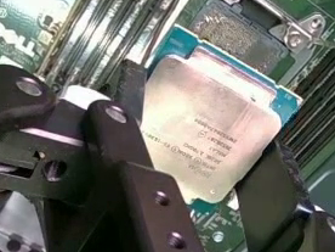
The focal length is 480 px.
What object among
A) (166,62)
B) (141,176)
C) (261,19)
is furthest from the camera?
(261,19)

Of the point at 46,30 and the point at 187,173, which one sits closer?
the point at 187,173

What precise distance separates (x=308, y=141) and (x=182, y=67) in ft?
0.541

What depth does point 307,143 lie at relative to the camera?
28.4cm

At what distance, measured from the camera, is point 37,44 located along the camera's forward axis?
26.4 centimetres

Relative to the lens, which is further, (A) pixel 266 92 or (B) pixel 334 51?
(B) pixel 334 51

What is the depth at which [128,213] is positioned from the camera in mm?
83

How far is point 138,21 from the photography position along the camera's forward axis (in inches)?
9.98

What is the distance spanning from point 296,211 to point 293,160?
0.083 feet

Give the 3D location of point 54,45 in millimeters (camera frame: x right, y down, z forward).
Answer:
(-61, -43, 262)

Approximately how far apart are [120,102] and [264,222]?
0.056 m

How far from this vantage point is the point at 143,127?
0.150 metres

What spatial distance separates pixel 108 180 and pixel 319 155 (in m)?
0.220

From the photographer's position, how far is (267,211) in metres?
0.142

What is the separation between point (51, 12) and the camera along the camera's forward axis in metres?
0.255

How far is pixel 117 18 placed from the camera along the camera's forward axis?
0.253 m

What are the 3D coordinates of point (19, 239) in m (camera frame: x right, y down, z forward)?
(-0.111, 0.085, 0.355)
